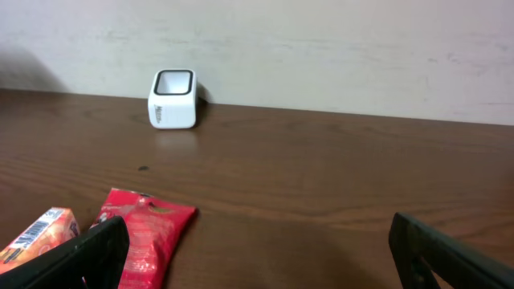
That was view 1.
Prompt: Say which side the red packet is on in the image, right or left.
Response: Left.

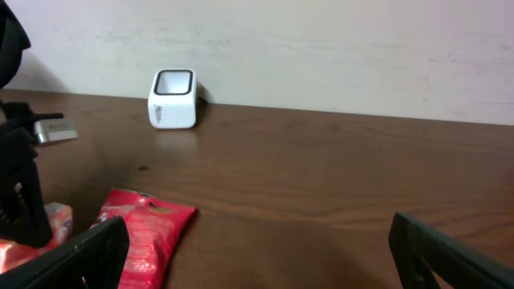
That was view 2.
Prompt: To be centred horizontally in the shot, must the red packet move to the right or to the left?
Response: Right.

